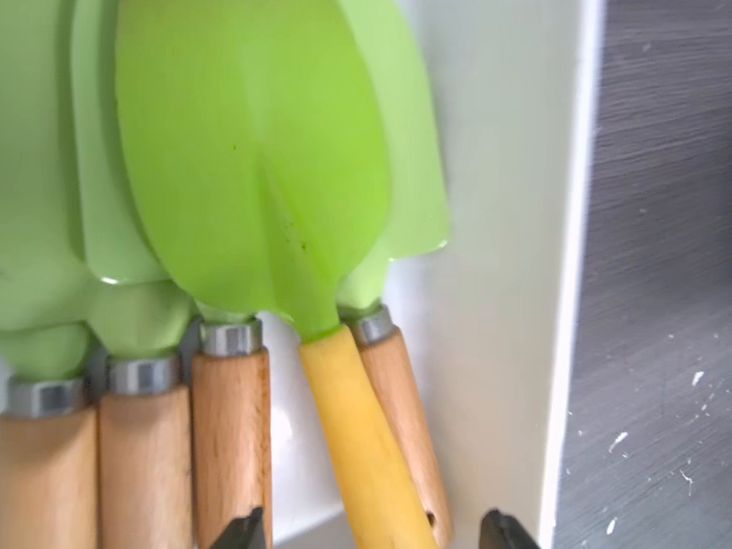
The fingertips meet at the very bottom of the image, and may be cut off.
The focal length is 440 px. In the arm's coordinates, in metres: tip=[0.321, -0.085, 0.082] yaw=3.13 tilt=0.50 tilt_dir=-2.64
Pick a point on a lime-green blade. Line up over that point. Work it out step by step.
Lime-green blade: pixel (255, 150)
Spot straight below the gripper: (283, 411)
Offset right in the image ≈ -0.010 m
Offset up in the image ≈ 0.079 m
Image right, in the arm's axes = (cos(yaw), sin(yaw)) = (cos(3.13), sin(3.13)) = (-1.000, 0.012)
Image up, in the arm's axes = (-sin(yaw), cos(yaw)) = (-0.012, -1.000)
Move = offset right × image right + offset up × image up = -0.010 × (-1.000, 0.012) + 0.079 × (-0.012, -1.000) = (0.009, -0.079) m
New position = tip + move = (0.321, -0.085) + (0.009, -0.079) = (0.330, -0.164) m
Distance to move = √(0.009² + (-0.079)²) = 0.080 m
Lined up to begin with (within 0.02 m)? 0.080 ≥ 0.02, so no
